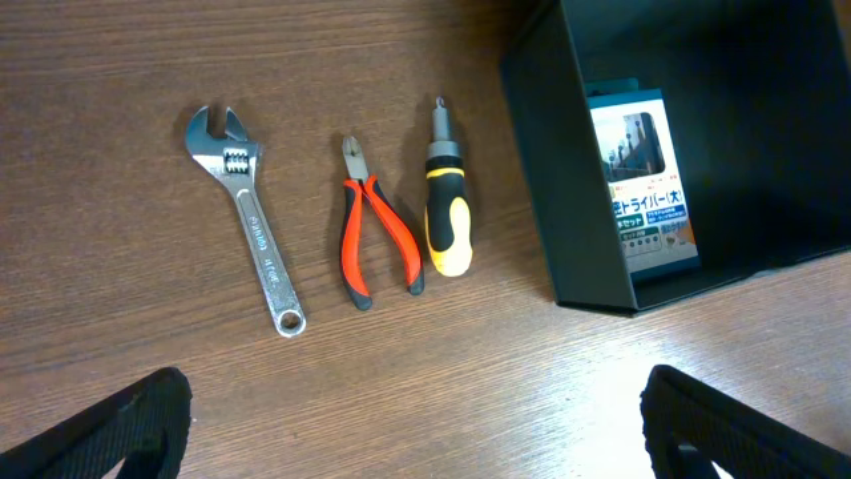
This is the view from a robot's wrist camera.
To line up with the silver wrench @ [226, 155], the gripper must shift left.
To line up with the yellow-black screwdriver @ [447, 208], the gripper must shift right.
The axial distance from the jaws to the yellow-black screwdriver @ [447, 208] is 7.0 inches.
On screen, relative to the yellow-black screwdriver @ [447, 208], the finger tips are lower.
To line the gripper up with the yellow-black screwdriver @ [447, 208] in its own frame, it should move 0.5 inches to the right and 1.1 inches down.
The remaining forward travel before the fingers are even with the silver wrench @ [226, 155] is 7.2 inches.
